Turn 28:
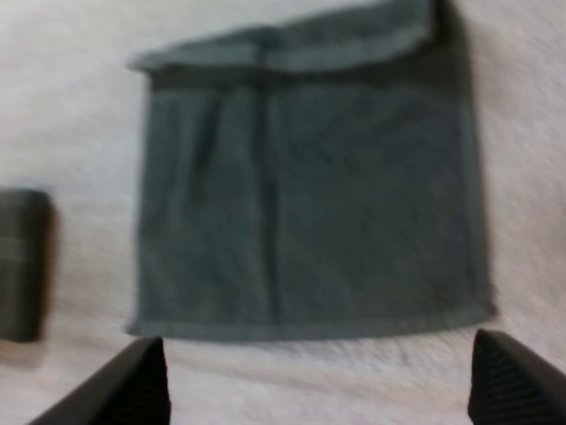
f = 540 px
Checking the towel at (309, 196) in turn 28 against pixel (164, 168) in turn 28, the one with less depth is the towel at (309, 196) in turn 28.
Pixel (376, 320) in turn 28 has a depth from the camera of 13.5 inches.
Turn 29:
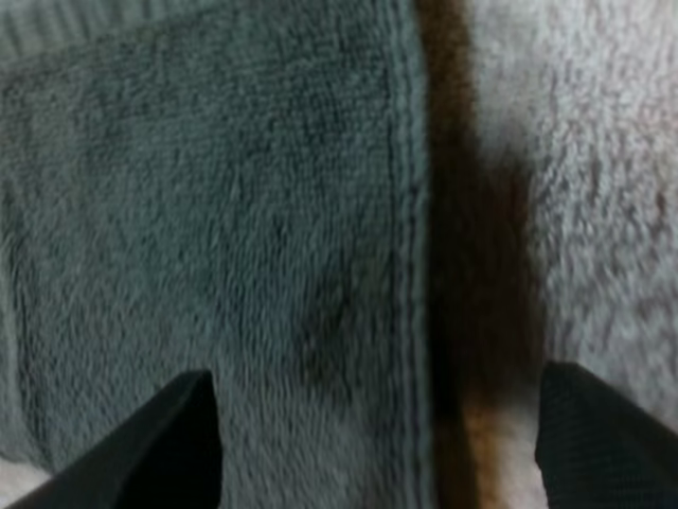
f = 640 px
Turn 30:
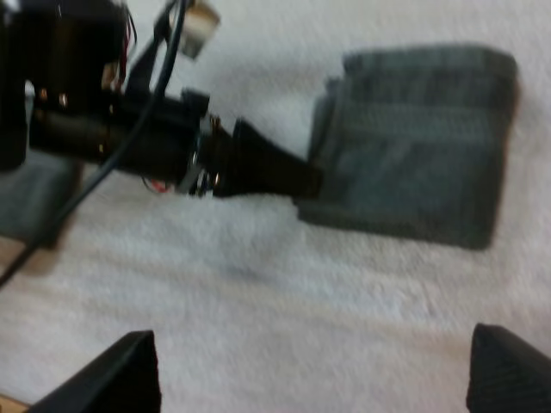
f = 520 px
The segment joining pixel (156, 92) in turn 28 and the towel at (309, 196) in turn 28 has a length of 7.2 inches.
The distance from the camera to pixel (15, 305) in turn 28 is 20.1 inches.
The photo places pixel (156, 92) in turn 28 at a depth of 18.1 inches.
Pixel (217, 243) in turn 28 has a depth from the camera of 16.1 inches.
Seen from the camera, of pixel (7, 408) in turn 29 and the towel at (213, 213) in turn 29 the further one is pixel (7, 408) in turn 29.
